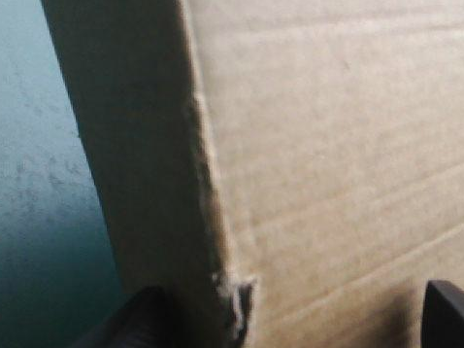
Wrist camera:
Which direction along the image's vertical axis must the gripper shift to point at the cut brown cardboard box at (300, 145)? Format: JSON
Answer:
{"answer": "up"}
Give me the depth of the cut brown cardboard box at (300, 145). Give it in cm. Roughly is fine. Format: JSON
Answer:
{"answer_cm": 10}
